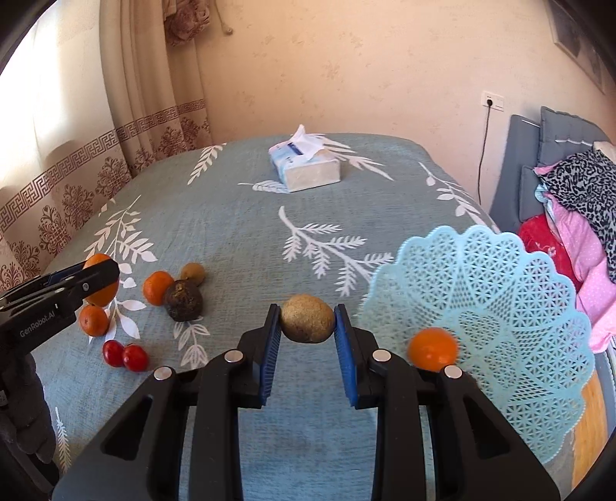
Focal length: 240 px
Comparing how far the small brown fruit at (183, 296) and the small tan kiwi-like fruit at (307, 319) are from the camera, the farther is the small brown fruit.
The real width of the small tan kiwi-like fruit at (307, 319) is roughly 0.026 metres.
